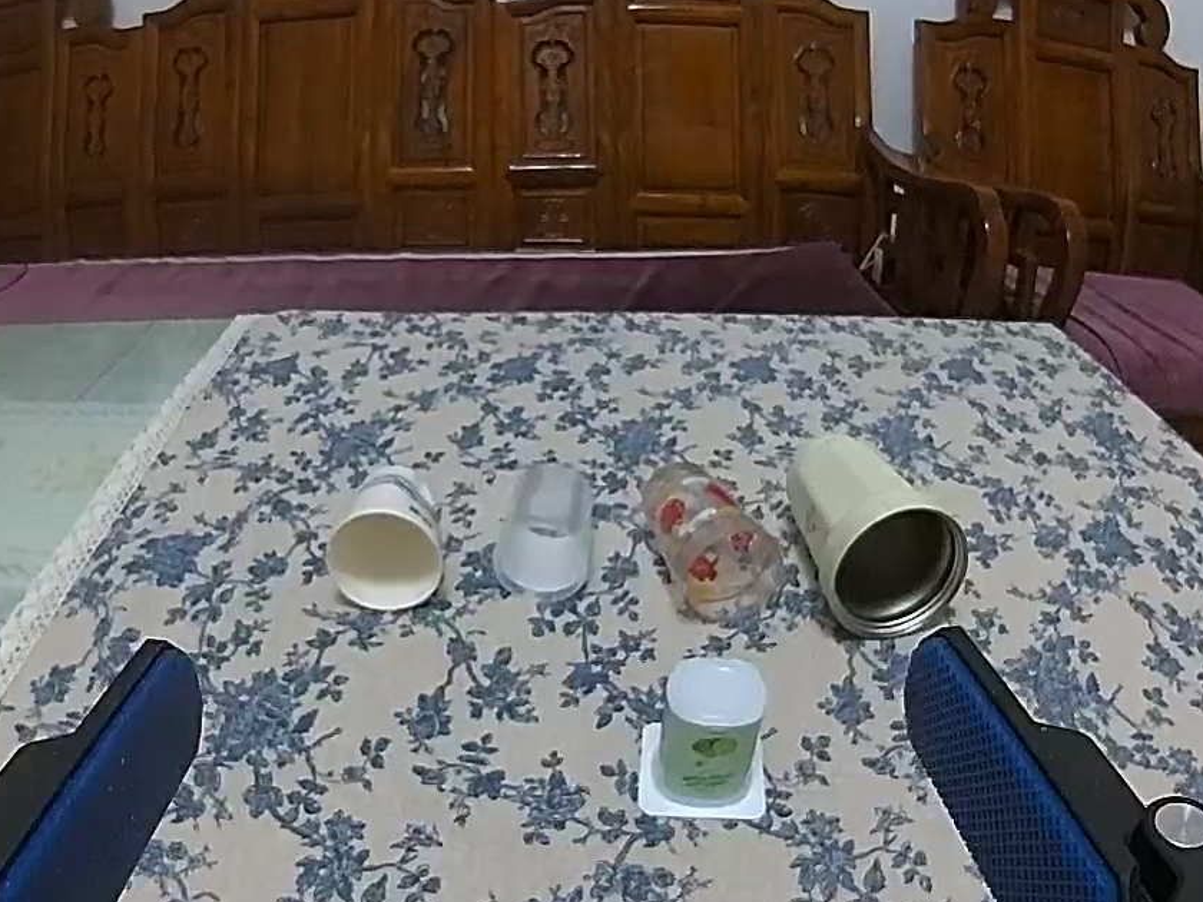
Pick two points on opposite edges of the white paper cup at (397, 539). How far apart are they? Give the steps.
Actual size ≈ 6.7 cm
Endpoints: (331, 539), (440, 539)
Apparent size = 440 - 331 = 109 px
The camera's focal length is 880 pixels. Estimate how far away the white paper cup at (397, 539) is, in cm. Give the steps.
Depth = focal length × actual size / apparent size = 880 × 6.7 / 109 = 54.1 cm
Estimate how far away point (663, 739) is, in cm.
39.6
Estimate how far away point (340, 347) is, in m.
0.897
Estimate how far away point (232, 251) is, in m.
1.612
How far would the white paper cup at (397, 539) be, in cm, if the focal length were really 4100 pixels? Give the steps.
Depth = focal length × actual size / apparent size = 4100 × 6.7 / 109 = 252.0 cm
